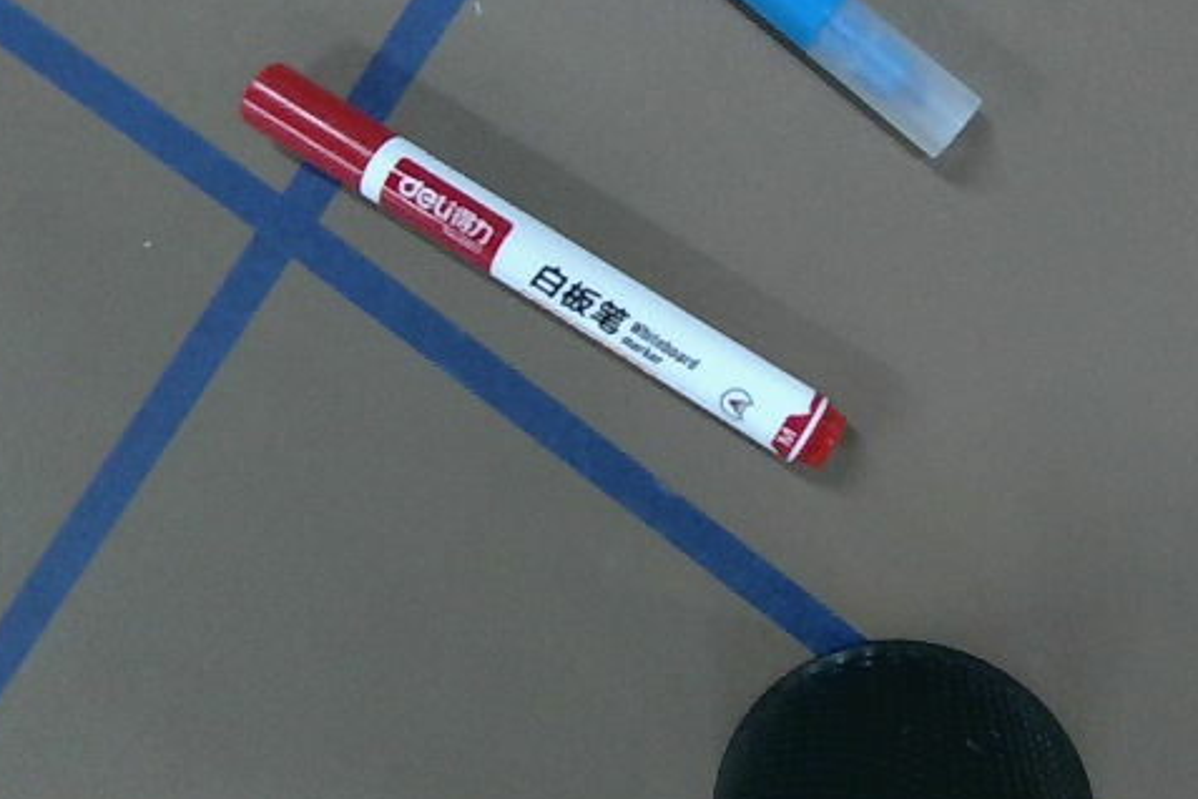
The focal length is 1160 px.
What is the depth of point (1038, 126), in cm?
24.2
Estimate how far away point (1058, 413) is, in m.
0.246
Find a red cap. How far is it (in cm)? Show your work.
Location: (310, 121)
Opposite edges: (251, 81), (368, 159)
Apparent size = √((368 - 251)² + (159 - 81)²) = 141 px
Real size ≈ 3.0 cm
Depth = focal length · real size / apparent size = 1160 · 3.0 / 141 = 24.7 cm
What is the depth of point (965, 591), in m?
0.250
